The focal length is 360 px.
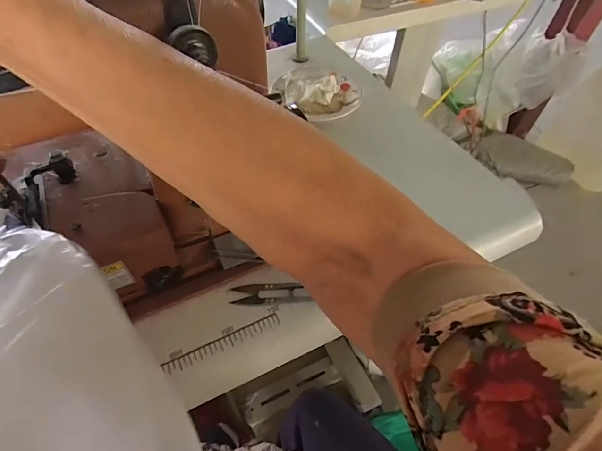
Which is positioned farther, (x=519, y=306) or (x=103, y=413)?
(x=103, y=413)

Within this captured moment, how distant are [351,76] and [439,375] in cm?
54.7

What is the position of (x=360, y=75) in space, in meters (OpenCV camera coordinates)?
(0.094, -0.242, 0.592)

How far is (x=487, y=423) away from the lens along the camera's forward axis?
0.118 metres

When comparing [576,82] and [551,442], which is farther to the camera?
[576,82]

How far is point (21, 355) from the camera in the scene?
0.235 meters

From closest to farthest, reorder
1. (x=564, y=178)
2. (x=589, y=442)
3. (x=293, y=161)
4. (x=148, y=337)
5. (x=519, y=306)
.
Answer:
(x=589, y=442), (x=519, y=306), (x=293, y=161), (x=148, y=337), (x=564, y=178)

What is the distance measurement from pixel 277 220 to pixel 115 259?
0.722 feet

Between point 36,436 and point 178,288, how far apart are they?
0.163m

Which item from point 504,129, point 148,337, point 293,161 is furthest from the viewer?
point 504,129

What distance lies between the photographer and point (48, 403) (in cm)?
24.0

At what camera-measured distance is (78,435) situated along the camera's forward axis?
247 millimetres

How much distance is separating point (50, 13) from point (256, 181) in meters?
0.105

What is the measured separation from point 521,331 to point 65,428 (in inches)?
11.35

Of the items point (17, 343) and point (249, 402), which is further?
point (249, 402)

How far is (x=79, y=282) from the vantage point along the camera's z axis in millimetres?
269

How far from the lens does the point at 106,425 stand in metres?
0.260

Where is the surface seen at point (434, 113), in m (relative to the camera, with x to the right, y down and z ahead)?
(0.514, -0.437, 1.460)

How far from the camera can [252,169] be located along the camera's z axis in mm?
159

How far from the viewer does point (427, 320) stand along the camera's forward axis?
0.140 metres

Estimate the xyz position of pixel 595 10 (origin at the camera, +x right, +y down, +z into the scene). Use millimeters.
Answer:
(966, -714, 1283)

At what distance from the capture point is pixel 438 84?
144.2 centimetres

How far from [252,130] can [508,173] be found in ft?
5.029
